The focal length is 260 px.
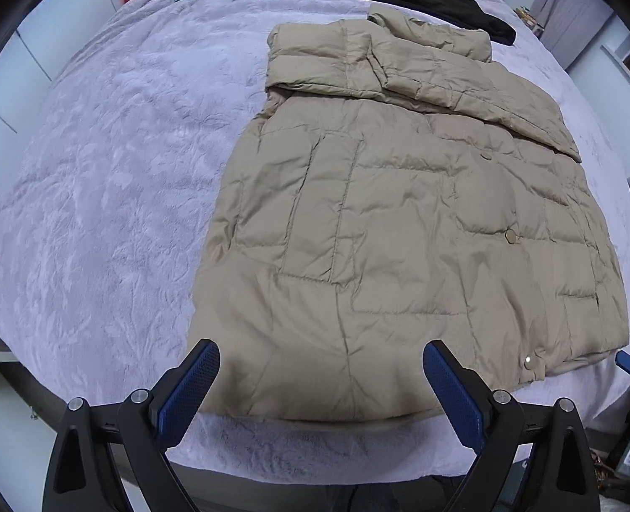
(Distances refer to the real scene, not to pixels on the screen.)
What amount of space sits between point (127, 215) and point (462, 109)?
414 mm

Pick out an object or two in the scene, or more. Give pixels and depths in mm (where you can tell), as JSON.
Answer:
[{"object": "black garment", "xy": [444, 2]}, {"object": "lavender bedspread", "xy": [107, 191], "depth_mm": 231}, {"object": "beige quilted puffer jacket", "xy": [402, 216], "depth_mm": 203}]

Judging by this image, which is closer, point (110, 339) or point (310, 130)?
point (110, 339)

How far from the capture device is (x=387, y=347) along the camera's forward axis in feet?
0.531

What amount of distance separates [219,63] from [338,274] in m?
0.365

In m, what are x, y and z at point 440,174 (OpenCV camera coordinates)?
(0.118, -0.079, 0.218)

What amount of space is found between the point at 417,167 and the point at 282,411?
0.742ft

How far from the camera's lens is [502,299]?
176mm

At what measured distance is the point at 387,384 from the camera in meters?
0.148

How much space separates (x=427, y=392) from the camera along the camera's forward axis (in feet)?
0.476

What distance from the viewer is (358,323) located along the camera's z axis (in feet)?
0.560

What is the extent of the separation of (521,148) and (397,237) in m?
0.267

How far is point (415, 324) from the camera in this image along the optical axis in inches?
6.67

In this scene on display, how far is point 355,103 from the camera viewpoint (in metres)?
0.254

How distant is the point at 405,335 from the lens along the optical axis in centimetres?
16.6

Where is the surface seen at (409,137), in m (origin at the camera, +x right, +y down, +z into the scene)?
(0.095, -0.121, 0.233)

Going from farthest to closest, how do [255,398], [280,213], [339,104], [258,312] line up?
[339,104] → [280,213] → [258,312] → [255,398]

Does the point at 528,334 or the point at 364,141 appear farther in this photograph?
the point at 364,141
